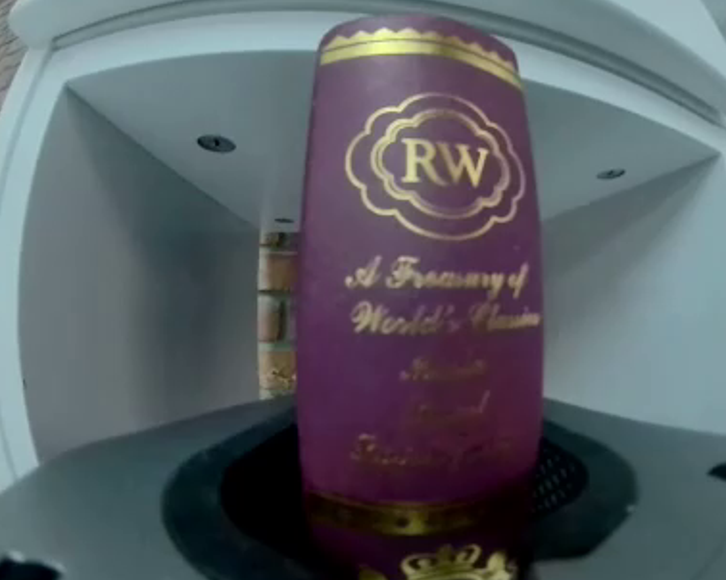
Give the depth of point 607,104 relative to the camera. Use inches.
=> Around 2.4 inches
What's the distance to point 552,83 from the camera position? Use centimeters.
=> Around 5.8 centimeters
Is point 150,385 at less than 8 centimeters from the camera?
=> No
